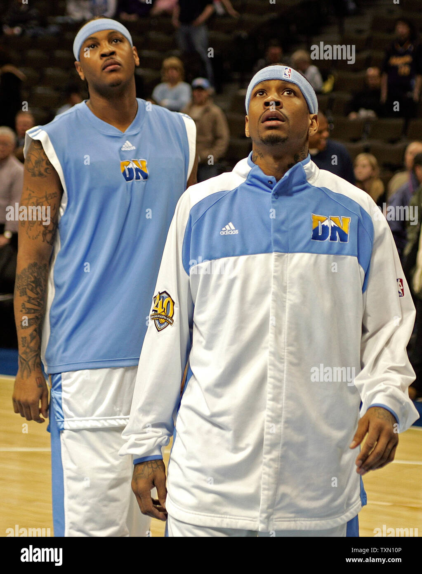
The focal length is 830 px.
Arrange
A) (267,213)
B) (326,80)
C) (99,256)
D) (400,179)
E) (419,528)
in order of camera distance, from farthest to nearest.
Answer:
1. (326,80)
2. (400,179)
3. (419,528)
4. (99,256)
5. (267,213)

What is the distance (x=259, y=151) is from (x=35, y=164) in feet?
2.57

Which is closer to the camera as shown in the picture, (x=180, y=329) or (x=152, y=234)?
(x=180, y=329)

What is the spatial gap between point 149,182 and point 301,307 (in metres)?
0.81

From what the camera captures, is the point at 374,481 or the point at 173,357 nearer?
the point at 173,357

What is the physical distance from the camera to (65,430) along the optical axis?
8.05ft

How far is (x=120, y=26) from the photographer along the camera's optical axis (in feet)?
8.57

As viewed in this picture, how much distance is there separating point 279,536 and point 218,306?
54cm

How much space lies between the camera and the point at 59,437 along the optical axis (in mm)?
2475

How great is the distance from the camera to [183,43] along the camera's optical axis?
970cm

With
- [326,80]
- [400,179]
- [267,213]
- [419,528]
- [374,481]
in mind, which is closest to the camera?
[267,213]

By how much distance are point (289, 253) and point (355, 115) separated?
279 inches

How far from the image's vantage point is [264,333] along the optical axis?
6.23ft

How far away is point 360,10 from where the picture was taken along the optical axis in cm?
1161

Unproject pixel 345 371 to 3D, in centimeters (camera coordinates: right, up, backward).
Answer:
(31, -20, -193)

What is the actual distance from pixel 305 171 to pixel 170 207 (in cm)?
63

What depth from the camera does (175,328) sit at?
2.00 m

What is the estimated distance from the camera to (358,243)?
1992 mm

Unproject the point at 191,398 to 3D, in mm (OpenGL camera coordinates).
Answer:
(-47, -264, -1965)

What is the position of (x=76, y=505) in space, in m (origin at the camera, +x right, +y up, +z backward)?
(-0.39, -0.64, -2.42)

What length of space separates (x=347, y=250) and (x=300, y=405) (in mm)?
385

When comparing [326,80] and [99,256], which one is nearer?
[99,256]

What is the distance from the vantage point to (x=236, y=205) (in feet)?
6.56
